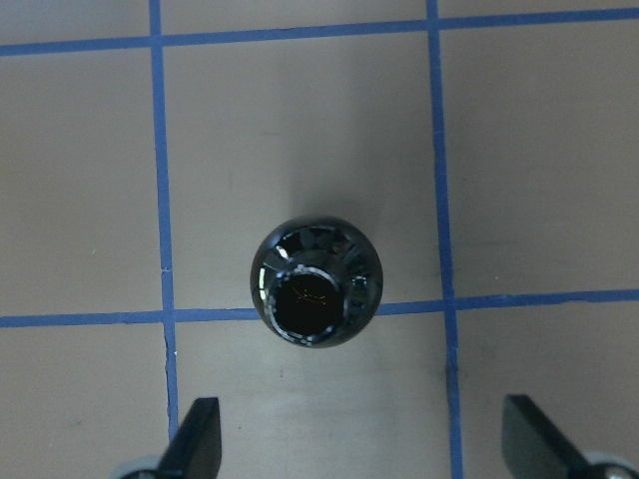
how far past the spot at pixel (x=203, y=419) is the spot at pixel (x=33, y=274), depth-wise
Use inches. The spot at pixel (x=33, y=274) is farther by 10.4 inches.
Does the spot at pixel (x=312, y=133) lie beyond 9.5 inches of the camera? Yes.
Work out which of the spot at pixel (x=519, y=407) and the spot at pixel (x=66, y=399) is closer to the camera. It looks like the spot at pixel (x=519, y=407) is nearer.
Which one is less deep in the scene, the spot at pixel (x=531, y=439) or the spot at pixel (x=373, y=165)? The spot at pixel (x=531, y=439).
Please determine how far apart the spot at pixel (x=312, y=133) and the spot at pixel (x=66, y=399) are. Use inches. They're about 12.2 inches apart.
